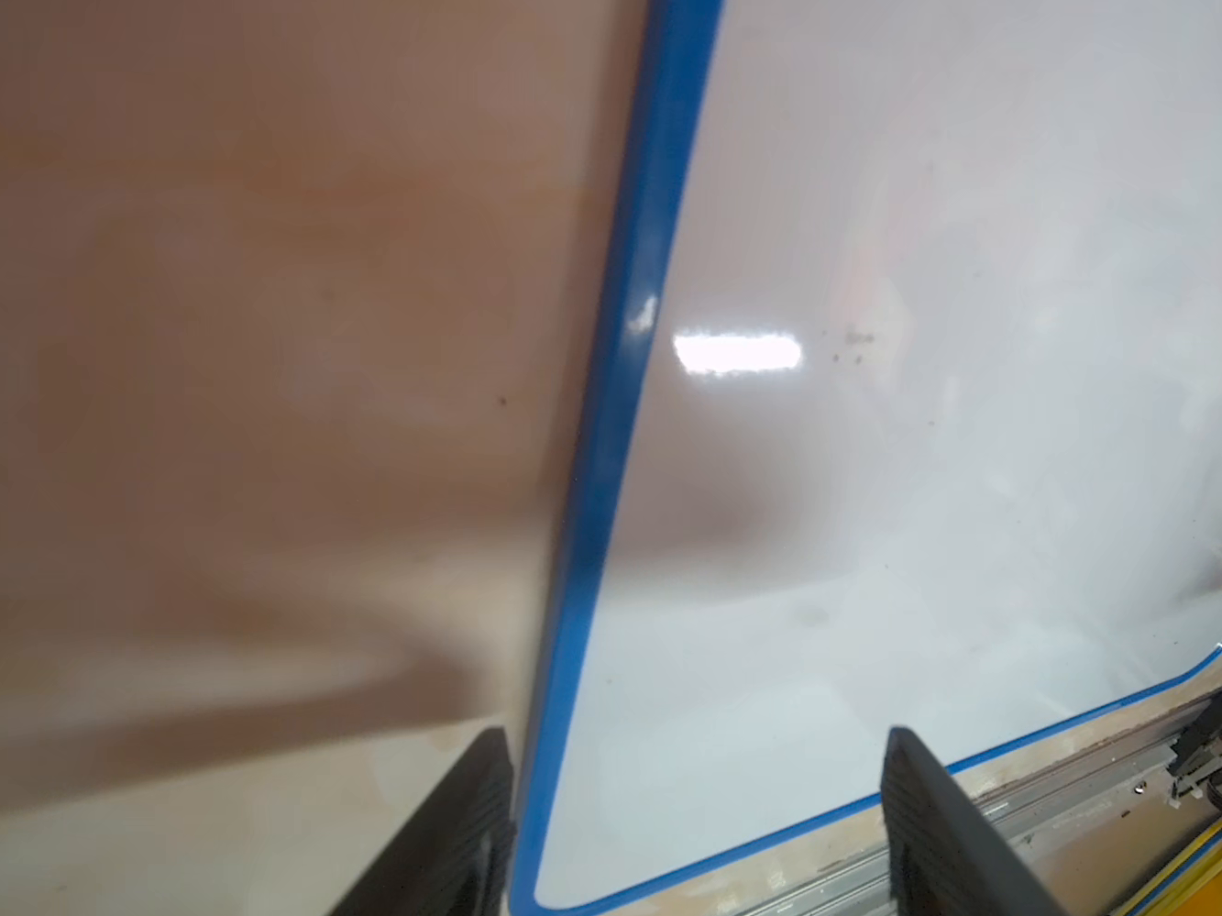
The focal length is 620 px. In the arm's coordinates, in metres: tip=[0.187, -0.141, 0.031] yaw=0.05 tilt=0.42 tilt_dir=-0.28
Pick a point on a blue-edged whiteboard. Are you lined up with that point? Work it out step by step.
Blue-edged whiteboard: pixel (1118, 189)
Going straight down, the gripper lands at: (660, 646)
Error right in the picture ≈ 0.073 m
Error up in the picture ≈ 0.068 m
Picture right, in the arm's axes = (cos(yaw), sin(yaw)) = (cos(0.05), sin(0.05)) = (0.999, 0.050)
Picture up, in the arm's axes = (-sin(yaw), cos(yaw)) = (-0.050, 0.999)
Move = error right × picture right + error up × picture up = 0.073 × (0.999, 0.050) + 0.068 × (-0.050, 0.999) = (0.070, 0.072) m
Goal = tip + move = (0.187, -0.141) + (0.070, 0.072) = (0.257, -0.069) m
Distance to move = √(0.070² + 0.072²) = 0.100 m
Lined up (within 0.02 m)? 0.100 ≥ 0.02, so no
